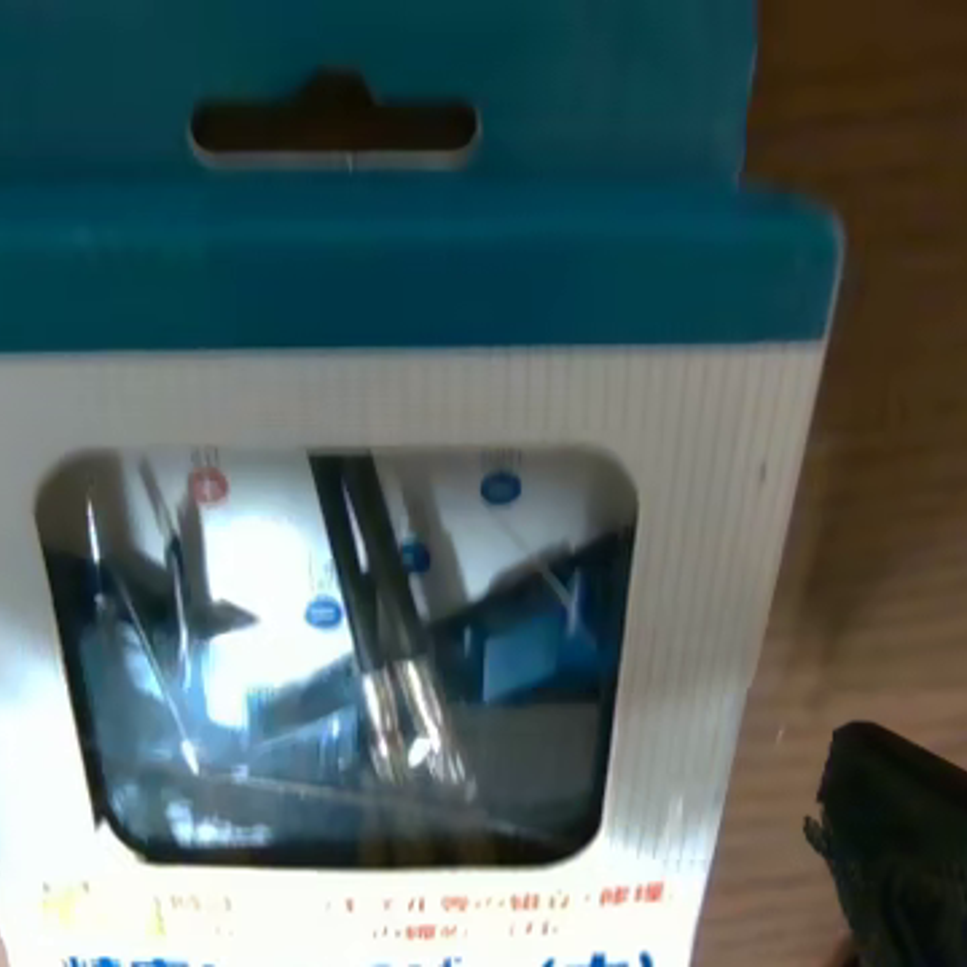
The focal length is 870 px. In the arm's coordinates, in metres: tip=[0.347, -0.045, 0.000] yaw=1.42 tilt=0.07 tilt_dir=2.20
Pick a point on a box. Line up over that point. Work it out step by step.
Box: at (323, 350)
Going straight down, the gripper lands at: (393, 799)
Gap right in the image ≈ -0.006 m
Gap up in the image ≈ 0.053 m
Image right, in the arm's axes = (cos(yaw), sin(yaw)) = (cos(1.42), sin(1.42)) = (0.150, 0.989)
Image up, in the arm's axes = (-sin(yaw), cos(yaw)) = (-0.989, 0.150)
Move = gap right · image right + gap up · image up = -0.006 · (0.150, 0.989) + 0.053 · (-0.989, 0.150) = (-0.053, 0.002) m
Target = tip + move = (0.347, -0.045) + (-0.053, 0.002) = (0.294, -0.043) m
Length of the move = √((-0.053)² + 0.002²) = 0.053 m
Lined up to begin with (within 0.02 m)? 0.053 ≥ 0.02, so no
